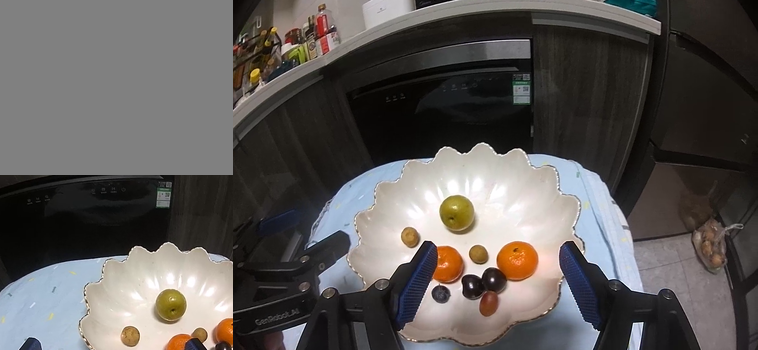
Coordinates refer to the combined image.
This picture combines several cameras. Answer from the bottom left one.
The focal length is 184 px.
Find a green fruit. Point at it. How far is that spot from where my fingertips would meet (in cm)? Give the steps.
Where the fingertips would meet: pixel (112, 336), depth ≈ 13.1 cm
Green fruit: pixel (170, 305), depth ≈ 25.6 cm
Ahead = object depth − fingertip depth = 25.6 − 13.1 = 12.5 cm
Right of the fingertips ≈ 8.4 cm
Down from the fingertips ≈ -1.0 cm
Distance = √(ahead² + right² + down²) = √(12.5² + 8.4² + (-1.0)²) = 15.1 cm
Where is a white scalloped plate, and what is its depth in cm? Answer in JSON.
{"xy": [205, 279], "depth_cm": 30.7}
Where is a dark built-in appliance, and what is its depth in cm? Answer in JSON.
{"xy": [79, 219], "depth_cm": 51.4}
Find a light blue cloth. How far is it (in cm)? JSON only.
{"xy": [55, 309], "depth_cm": 31.4}
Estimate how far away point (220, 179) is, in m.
0.43
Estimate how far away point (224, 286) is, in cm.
28.6
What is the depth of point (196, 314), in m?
0.29
